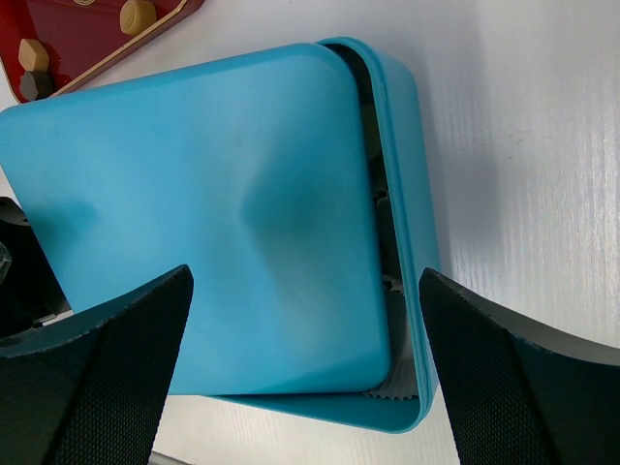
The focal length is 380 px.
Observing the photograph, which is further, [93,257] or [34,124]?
[93,257]

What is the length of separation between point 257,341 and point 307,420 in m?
0.125

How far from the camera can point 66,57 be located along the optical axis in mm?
318

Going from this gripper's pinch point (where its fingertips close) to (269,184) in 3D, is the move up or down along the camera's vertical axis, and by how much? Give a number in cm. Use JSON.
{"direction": "up", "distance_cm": 3.8}

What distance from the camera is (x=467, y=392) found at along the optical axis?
106mm

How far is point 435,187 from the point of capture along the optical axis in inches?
7.94

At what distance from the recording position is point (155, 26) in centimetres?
24.1

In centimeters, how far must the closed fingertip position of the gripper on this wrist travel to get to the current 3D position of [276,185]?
4.2

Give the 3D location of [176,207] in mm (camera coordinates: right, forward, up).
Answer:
(-64, 181, 12)

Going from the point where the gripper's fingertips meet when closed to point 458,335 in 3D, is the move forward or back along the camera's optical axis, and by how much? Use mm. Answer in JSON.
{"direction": "back", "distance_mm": 37}

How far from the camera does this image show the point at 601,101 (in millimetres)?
161

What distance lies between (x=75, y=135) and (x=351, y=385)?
0.182 metres

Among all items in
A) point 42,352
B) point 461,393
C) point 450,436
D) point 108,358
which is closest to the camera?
point 42,352

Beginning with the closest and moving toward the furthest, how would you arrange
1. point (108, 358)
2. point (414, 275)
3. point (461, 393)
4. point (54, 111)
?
point (108, 358) < point (461, 393) < point (414, 275) < point (54, 111)

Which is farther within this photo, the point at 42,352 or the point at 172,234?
the point at 172,234

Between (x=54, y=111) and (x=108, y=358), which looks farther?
(x=54, y=111)

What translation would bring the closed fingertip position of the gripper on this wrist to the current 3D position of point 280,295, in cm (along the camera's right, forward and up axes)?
(-1.2, 3.3, -1.3)

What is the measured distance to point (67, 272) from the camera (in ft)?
0.691

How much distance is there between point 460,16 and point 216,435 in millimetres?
366

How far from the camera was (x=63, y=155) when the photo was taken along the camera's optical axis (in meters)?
0.185

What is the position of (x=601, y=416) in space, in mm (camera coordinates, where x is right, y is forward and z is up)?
(45, 58, -29)

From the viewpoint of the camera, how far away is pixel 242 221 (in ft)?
0.572

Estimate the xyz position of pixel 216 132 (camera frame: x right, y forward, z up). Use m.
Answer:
(-0.041, 0.162, 0.043)

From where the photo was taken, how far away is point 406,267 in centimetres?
15.5

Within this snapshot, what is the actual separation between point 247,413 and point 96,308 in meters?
0.249

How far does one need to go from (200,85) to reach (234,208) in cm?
5.4

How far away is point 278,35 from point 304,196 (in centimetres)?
12.1
